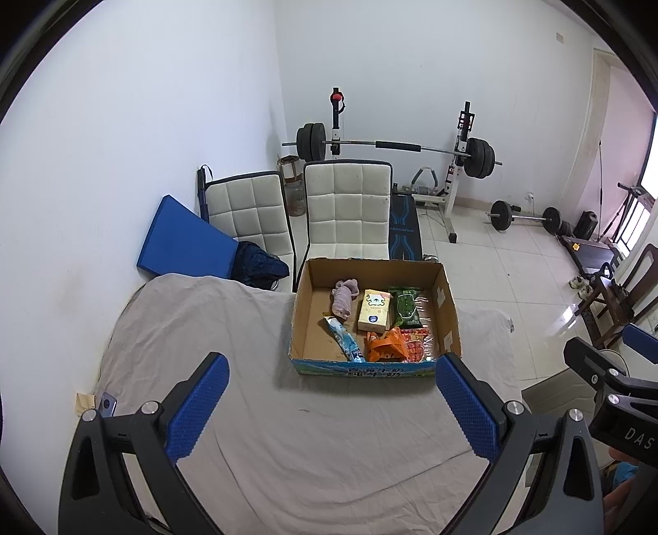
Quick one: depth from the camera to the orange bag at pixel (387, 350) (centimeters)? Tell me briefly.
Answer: Somewhere near 50.6 centimetres.
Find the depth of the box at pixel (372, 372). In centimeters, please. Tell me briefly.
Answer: Maybe 47.0 centimetres.
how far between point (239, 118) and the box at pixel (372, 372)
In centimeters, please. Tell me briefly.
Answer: I'd say 144.4 centimetres.
